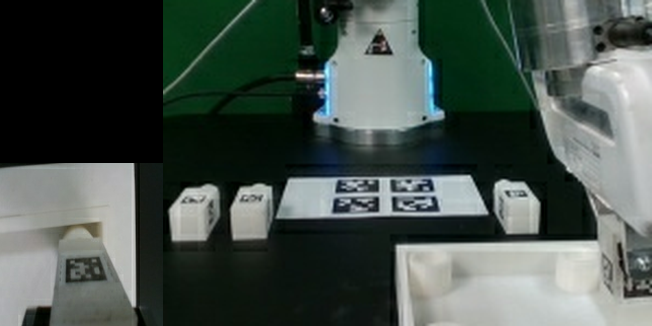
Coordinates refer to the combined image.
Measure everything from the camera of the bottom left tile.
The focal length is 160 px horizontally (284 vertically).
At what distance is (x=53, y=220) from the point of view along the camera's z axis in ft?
0.391

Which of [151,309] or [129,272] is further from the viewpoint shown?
[151,309]

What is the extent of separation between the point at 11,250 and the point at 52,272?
3.8 centimetres

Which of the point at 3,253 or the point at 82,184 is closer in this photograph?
the point at 82,184

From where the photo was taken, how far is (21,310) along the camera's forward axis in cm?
15.0

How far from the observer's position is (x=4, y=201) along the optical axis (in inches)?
4.49

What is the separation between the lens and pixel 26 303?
0.150 metres

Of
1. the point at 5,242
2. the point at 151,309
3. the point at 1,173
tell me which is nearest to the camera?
the point at 1,173

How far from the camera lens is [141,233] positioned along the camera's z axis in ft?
0.515

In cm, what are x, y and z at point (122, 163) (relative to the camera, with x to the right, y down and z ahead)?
(3.1, -3.5, 12.1)

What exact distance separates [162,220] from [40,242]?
117mm

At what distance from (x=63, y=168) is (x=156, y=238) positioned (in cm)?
10.1

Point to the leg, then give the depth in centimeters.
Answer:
[78,233], 12.5 centimeters

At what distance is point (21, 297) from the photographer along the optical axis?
14.9 centimetres

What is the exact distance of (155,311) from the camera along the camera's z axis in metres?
0.167

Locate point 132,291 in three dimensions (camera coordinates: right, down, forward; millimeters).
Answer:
(41, 21, 132)

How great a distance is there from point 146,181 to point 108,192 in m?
0.052

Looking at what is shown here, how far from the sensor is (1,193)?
113 millimetres
